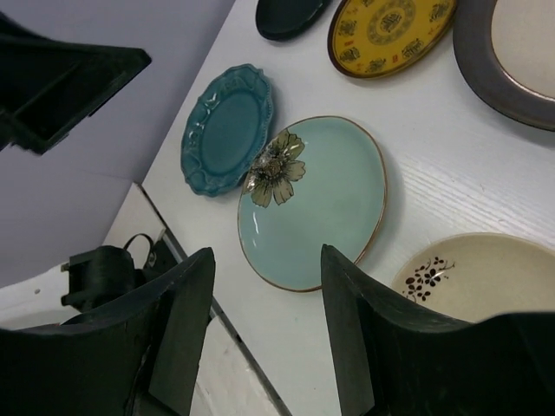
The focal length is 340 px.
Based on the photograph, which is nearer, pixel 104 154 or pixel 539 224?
pixel 539 224

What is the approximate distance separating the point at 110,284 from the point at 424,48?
43.5cm

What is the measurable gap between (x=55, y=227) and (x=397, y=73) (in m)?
0.667

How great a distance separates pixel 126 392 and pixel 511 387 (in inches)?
2.60

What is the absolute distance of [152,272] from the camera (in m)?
0.514

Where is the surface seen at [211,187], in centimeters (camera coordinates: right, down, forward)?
(-9.9, -3.3, 49.7)

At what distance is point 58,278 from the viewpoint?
1.363 ft

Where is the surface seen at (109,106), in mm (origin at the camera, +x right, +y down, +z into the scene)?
(-302, -186, 606)

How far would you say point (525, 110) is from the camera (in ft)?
0.816

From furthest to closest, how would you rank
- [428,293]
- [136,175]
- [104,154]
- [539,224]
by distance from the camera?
[136,175] → [104,154] → [428,293] → [539,224]

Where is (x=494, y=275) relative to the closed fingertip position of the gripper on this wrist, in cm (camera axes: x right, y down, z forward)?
(17.0, 3.0, 11.1)

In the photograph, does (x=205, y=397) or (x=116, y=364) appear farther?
(x=205, y=397)

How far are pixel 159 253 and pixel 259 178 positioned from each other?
249 mm

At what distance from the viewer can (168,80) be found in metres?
0.638

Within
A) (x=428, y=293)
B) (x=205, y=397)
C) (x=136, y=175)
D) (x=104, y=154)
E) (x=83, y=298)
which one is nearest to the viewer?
(x=428, y=293)

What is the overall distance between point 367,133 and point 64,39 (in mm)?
494

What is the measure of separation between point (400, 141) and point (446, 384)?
321 mm

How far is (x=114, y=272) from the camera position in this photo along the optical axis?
42.4 cm

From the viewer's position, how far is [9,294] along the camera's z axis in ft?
1.344

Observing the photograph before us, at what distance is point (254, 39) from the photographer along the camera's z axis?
542mm

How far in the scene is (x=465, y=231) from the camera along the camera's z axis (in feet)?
0.922

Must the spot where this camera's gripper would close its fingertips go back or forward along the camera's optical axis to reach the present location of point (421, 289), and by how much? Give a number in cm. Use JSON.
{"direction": "forward", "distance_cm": 14.3}

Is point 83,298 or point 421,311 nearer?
point 421,311

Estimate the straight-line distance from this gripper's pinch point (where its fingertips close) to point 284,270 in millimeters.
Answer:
238

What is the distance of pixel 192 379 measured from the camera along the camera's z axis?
0.112m

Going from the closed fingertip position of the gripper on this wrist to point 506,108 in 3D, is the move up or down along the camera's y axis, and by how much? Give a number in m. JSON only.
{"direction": "up", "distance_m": 0.097}

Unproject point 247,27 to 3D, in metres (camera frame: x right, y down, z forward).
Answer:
(-0.052, -0.303, 0.563)
